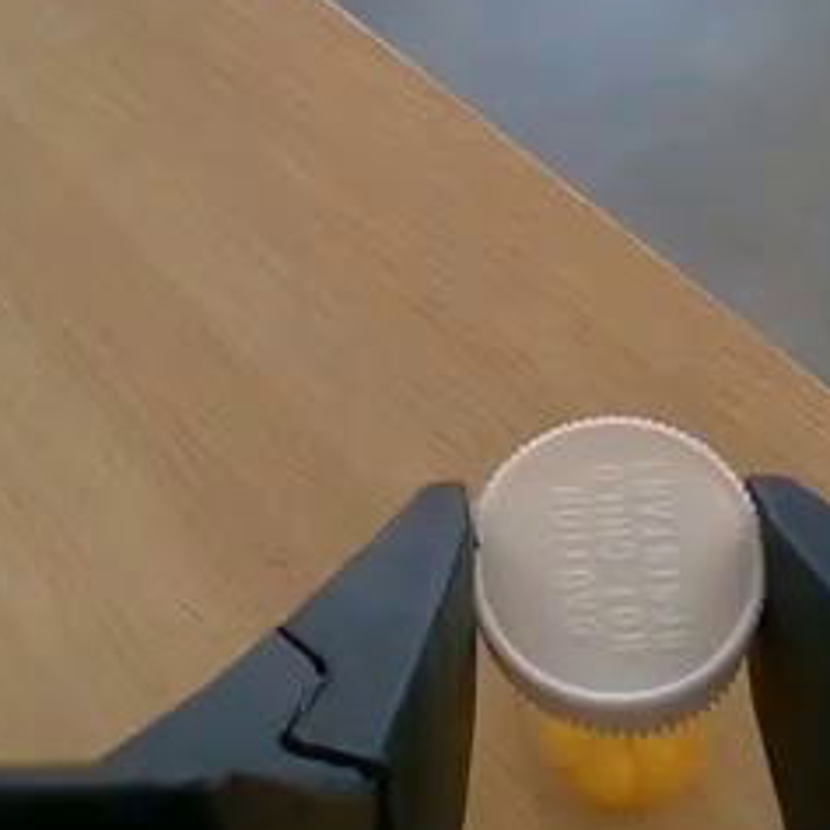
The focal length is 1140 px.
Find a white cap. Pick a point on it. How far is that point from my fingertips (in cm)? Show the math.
Where the fingertips would meet: at (617, 528), depth ≈ 10.9 cm
White cap: at (618, 555), depth ≈ 9.6 cm
Ahead = object depth - fingertip depth = 9.6 - 10.9 = -1.3 cm
Right of the fingertips ≈ -0.1 cm
Down from the fingertips ≈ 0.0 cm
Straight-line distance = sqrt(ahead^2 + right^2 + down^2) = sqrt((-1.3)^2 + (-0.1)^2 + 0.0^2) = 1.3 cm
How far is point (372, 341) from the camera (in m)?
0.18
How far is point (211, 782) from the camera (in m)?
0.04
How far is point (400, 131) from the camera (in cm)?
20.1
